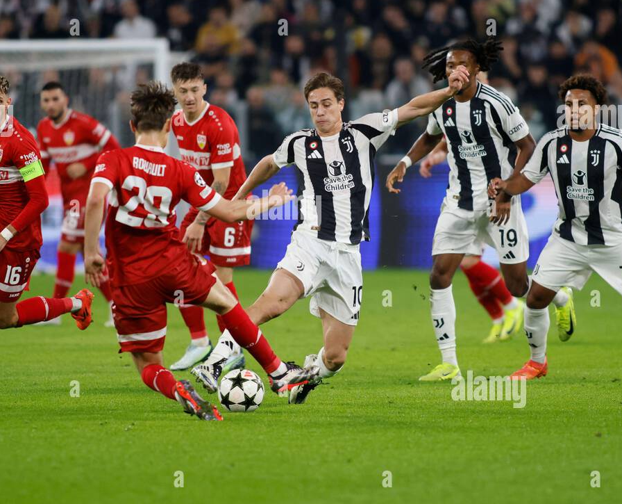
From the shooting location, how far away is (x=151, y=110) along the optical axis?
268 inches

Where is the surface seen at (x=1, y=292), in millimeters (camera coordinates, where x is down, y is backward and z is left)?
(269, -8374, 2066)

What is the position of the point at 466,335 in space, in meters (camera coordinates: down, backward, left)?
(0.74, -11.23, -1.38)

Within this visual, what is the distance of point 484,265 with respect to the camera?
34.0 ft

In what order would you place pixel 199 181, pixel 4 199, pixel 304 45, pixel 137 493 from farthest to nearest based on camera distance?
pixel 304 45, pixel 4 199, pixel 199 181, pixel 137 493

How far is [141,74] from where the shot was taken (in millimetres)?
16406

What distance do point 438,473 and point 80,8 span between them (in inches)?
597

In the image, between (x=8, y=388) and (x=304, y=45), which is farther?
(x=304, y=45)

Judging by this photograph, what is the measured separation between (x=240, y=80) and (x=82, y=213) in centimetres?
657

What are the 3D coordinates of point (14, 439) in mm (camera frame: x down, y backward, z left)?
(927, -6232, 1473)

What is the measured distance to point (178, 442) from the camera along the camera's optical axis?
612 cm

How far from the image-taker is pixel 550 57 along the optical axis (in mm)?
17443

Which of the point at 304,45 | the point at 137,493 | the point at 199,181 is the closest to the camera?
the point at 137,493

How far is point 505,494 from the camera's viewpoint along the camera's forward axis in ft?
16.5

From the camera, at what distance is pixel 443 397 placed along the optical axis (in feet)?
25.1

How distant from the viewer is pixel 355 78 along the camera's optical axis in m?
17.7

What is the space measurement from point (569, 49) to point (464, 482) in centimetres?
1349

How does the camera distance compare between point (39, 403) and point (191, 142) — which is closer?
point (39, 403)

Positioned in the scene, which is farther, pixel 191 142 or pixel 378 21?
pixel 378 21

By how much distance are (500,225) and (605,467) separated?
351cm

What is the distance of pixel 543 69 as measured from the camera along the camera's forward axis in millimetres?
17082

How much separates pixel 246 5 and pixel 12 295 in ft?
37.1

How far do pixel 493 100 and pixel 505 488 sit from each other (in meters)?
4.27
